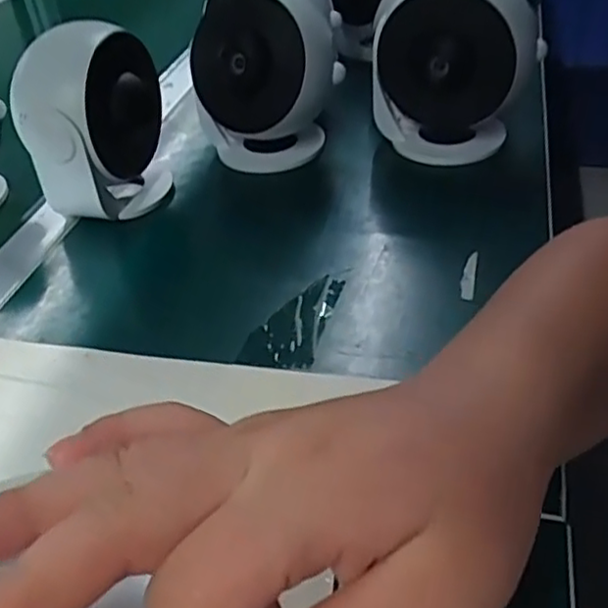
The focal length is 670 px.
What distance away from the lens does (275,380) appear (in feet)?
1.23

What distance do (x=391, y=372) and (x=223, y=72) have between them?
0.28 m

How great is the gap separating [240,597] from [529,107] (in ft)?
1.66

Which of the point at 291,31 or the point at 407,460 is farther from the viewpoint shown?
the point at 291,31

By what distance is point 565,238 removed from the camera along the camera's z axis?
0.32 metres

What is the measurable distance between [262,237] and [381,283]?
11.3cm

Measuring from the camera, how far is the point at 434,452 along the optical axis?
0.480 ft

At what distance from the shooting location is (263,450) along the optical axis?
0.15 meters

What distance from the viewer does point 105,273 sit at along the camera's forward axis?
50.7 centimetres

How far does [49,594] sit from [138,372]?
260mm

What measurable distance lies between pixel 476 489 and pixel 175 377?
0.26m

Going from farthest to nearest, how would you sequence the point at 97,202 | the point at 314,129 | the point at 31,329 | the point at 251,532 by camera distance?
the point at 314,129, the point at 97,202, the point at 31,329, the point at 251,532

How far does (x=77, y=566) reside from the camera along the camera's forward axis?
129 millimetres

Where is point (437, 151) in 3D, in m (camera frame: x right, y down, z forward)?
(0.109, -0.124, 0.551)

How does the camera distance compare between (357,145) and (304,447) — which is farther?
(357,145)

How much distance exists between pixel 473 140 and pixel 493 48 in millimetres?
77

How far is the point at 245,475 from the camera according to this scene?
0.14m

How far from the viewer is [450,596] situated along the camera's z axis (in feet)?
0.46

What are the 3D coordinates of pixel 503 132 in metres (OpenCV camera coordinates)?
(0.163, -0.140, 0.555)

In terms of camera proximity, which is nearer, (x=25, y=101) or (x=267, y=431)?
(x=267, y=431)

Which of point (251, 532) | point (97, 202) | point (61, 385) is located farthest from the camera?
point (97, 202)

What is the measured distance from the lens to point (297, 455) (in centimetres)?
14.5

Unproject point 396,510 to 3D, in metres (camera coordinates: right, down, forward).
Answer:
(0.019, 0.042, 0.139)
